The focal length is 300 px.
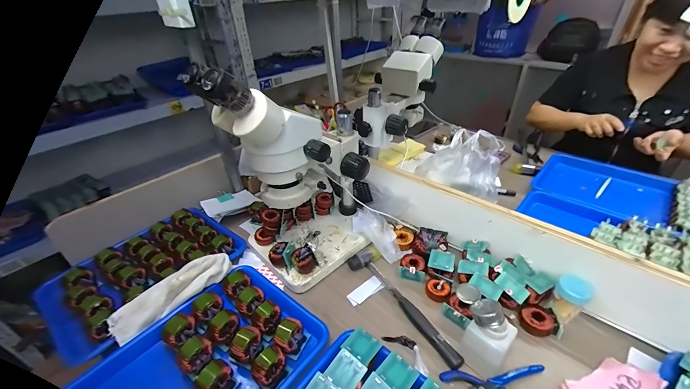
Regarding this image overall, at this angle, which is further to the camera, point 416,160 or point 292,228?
point 416,160

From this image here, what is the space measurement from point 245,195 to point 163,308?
15.40 inches

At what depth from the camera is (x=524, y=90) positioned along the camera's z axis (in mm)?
1762

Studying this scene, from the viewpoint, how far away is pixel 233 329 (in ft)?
1.635

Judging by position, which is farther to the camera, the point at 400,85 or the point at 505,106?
the point at 505,106

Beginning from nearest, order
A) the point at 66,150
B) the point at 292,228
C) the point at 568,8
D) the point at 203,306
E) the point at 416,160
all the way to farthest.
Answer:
the point at 203,306, the point at 292,228, the point at 416,160, the point at 66,150, the point at 568,8

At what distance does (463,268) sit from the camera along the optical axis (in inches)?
21.71

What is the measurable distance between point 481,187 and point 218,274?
61.2 cm

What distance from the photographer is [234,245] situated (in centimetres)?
66.7

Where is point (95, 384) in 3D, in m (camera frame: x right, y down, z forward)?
(-0.383, 0.291, 0.457)

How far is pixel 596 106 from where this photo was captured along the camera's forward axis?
961 mm

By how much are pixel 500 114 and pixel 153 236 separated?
2175 mm

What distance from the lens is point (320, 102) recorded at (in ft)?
7.004

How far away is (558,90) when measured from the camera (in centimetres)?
104.9

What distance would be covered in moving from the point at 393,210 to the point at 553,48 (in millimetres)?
1548

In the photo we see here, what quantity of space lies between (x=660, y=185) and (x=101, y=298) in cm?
133.8

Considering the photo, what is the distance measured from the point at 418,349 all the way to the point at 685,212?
68.5 cm

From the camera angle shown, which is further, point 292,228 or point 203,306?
point 292,228

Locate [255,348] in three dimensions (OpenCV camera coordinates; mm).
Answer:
(-143, 247, 476)

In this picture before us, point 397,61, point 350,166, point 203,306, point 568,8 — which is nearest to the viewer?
point 203,306

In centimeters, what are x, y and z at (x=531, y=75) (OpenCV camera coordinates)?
(106.3, -67.9, 169.1)

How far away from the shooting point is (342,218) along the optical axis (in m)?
0.713

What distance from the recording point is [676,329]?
45.2cm
